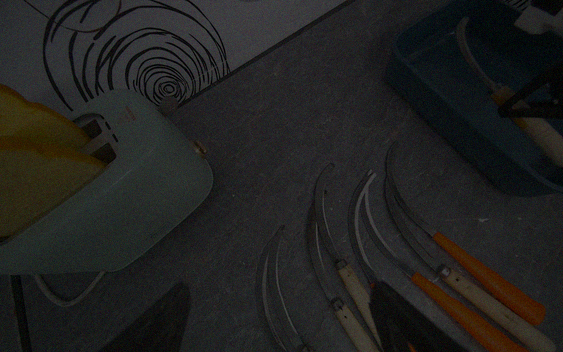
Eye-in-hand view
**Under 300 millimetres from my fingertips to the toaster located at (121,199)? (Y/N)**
Y.

